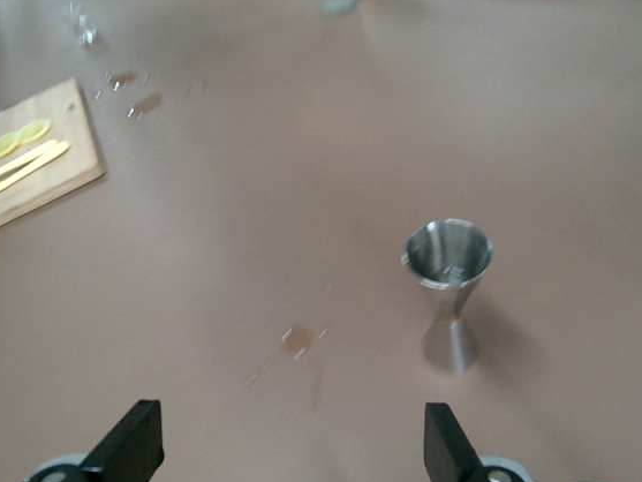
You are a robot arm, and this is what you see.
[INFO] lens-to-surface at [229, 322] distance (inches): 15.3
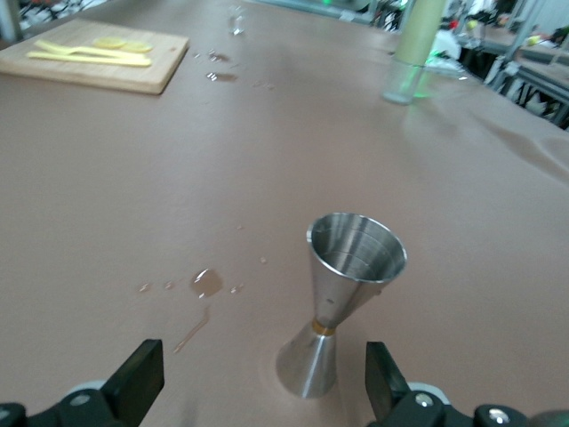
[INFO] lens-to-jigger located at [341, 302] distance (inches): 6.5
